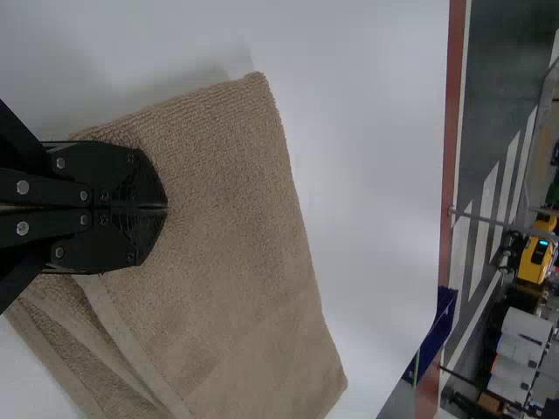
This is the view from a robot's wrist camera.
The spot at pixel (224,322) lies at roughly 24.8 centimetres from the camera.
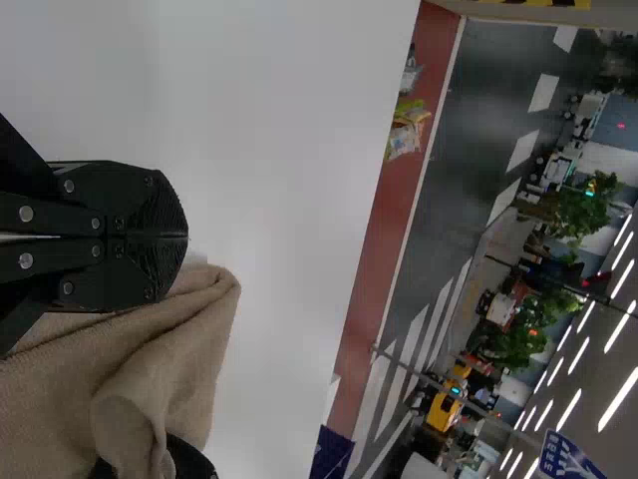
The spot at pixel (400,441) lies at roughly 745.2 centimetres from the camera.
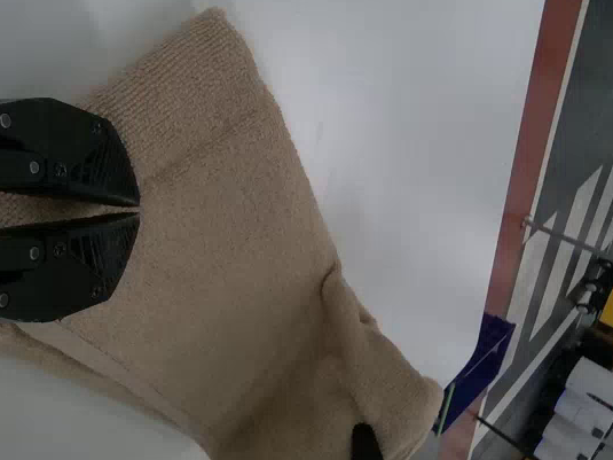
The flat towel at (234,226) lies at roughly 26.5 centimetres from the camera.
